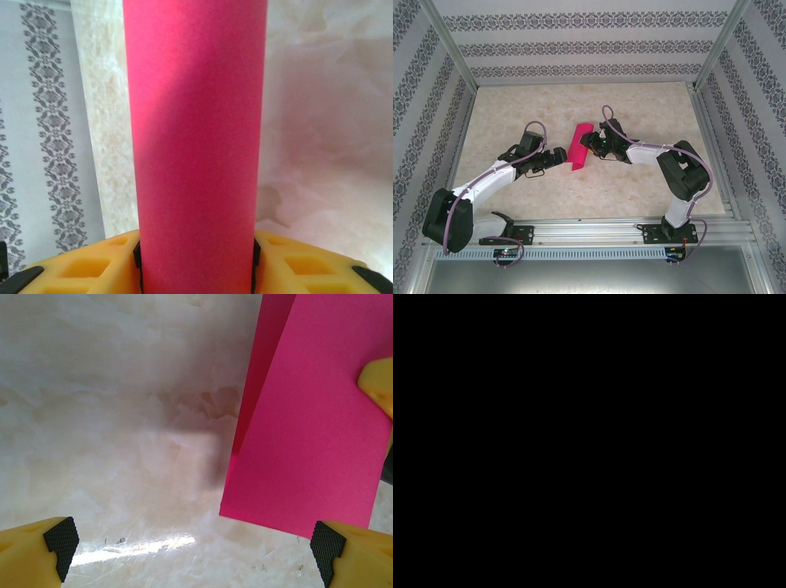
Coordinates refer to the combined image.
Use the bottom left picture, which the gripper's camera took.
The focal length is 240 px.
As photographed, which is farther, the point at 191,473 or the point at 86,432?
the point at 191,473

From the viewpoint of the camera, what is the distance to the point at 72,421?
0.14 m

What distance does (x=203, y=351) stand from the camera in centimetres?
18.5

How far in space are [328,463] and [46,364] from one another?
0.549 ft

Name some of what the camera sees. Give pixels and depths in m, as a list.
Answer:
- sheet [307, 416]: 0.132 m

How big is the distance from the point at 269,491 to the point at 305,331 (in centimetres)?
9.0

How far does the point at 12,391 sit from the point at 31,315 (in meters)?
0.04

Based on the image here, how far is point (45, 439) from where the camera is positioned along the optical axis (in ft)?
0.44

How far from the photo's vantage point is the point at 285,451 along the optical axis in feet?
0.43

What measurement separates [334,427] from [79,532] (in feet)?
0.53

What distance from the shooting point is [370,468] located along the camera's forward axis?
0.14 metres

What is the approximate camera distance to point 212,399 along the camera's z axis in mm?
192

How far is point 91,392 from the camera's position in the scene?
14.6cm

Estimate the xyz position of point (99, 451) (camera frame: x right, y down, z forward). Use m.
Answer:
(-0.058, 0.005, 0.150)

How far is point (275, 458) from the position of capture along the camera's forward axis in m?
0.13

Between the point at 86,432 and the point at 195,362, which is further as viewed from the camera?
the point at 195,362

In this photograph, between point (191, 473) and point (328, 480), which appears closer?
point (328, 480)

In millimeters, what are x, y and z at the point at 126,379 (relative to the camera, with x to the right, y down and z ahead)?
(-43, -42, 157)
